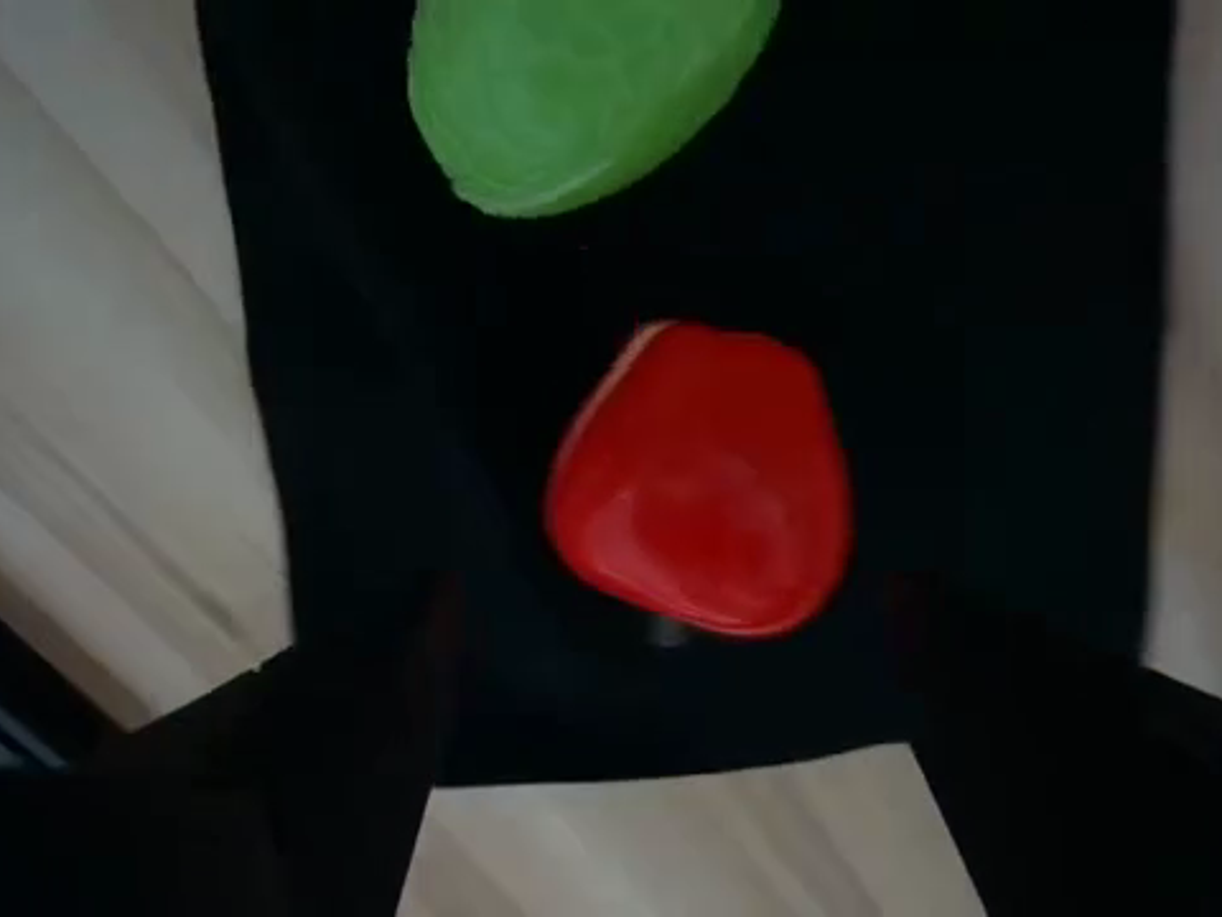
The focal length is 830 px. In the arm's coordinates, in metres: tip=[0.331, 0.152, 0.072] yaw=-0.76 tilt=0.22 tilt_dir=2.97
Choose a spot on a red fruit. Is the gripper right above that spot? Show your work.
Red fruit: at (696, 485)
Spot straight below the gripper: (700, 499)
Offset right in the image ≈ -0.001 m
Offset up in the image ≈ 0.001 m
Image right, in the arm's axes = (cos(yaw), sin(yaw)) = (cos(-0.76), sin(-0.76)) = (0.725, -0.689)
Image up, in the arm's axes = (-sin(yaw), cos(yaw)) = (0.689, 0.725)
Move = offset right * image right + offset up * image up = -0.001 * (0.725, -0.689) + 0.001 * (0.689, 0.725) = (0.000, 0.001) m
Goal = tip + move = (0.331, 0.152) + (0.000, 0.001) = (0.331, 0.153) m
Length of the move = sqrt(0.000^2 + 0.001^2) = 0.001 m
Lined up (within 0.02 m)? 0.001 < 0.02, so yes
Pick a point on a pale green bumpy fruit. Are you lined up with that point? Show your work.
Pale green bumpy fruit: at (561, 87)
Spot straight below the gripper: (700, 499)
Offset right in the image ≈ -0.021 m
Offset up in the image ≈ 0.061 m
Image right, in the arm's axes = (cos(yaw), sin(yaw)) = (cos(-0.76), sin(-0.76)) = (0.725, -0.689)
Image up, in the arm's axes = (-sin(yaw), cos(yaw)) = (0.689, 0.725)
Move = offset right * image right + offset up * image up = -0.021 * (0.725, -0.689) + 0.061 * (0.689, 0.725) = (0.027, 0.059) m
Goal = tip + move = (0.331, 0.152) + (0.027, 0.059) = (0.358, 0.211) m
Length of the move = sqrt(0.027^2 + 0.059^2) = 0.065 m
Lined up (within 0.02 m)? 0.065 >= 0.02, so no
